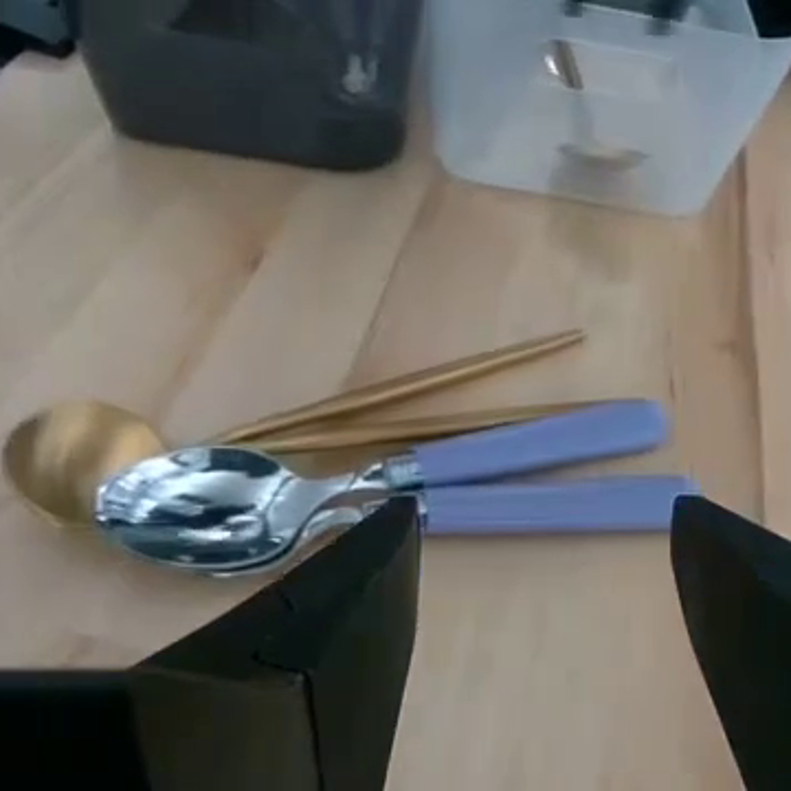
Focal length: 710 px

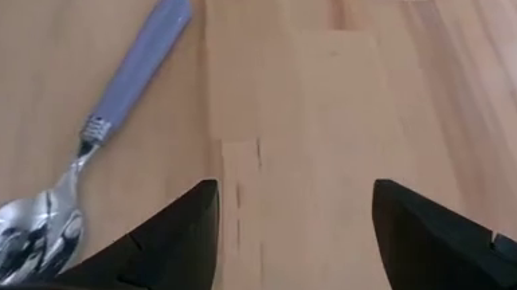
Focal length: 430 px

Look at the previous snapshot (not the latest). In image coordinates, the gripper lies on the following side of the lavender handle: left.
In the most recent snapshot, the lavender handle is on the left.
